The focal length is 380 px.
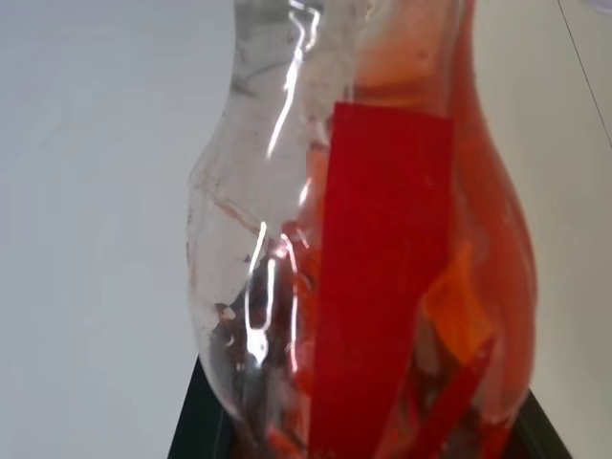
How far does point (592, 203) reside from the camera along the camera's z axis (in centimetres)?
22.7

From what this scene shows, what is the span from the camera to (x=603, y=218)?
0.222 meters

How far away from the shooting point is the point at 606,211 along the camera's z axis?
220 mm

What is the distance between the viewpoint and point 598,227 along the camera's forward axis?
225 mm
